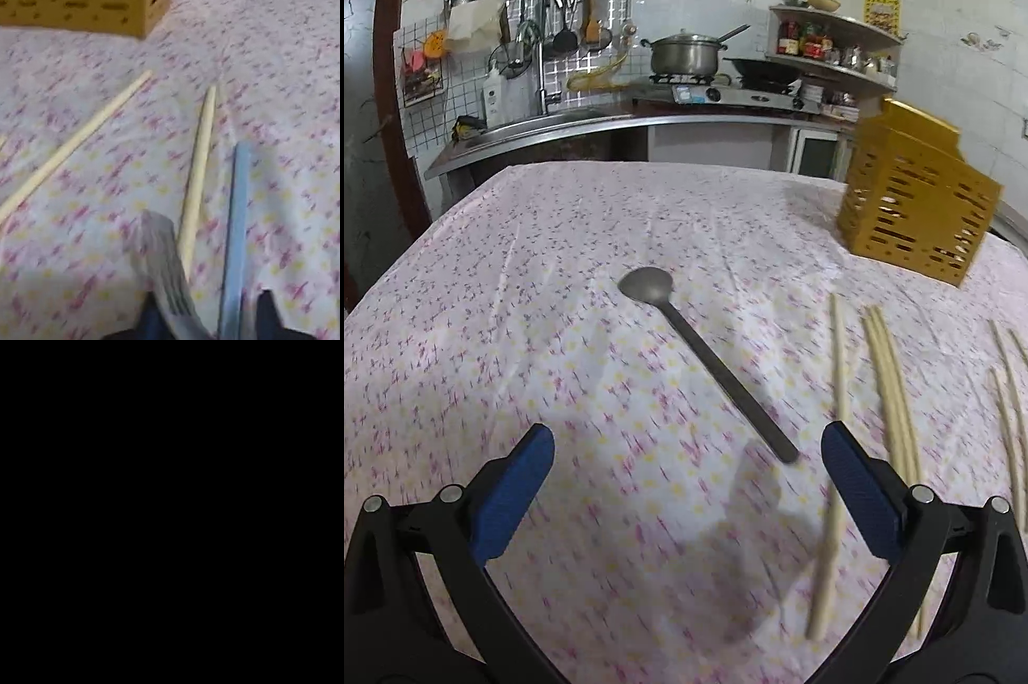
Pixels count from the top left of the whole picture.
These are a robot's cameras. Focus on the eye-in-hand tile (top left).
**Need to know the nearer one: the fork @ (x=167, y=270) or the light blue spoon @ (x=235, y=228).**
the fork

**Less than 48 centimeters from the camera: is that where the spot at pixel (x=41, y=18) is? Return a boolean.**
true

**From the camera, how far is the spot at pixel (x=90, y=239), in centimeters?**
15.1 centimeters

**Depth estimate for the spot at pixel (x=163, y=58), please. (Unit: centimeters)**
24.8 centimeters

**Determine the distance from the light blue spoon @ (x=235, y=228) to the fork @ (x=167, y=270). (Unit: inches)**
1.5 inches

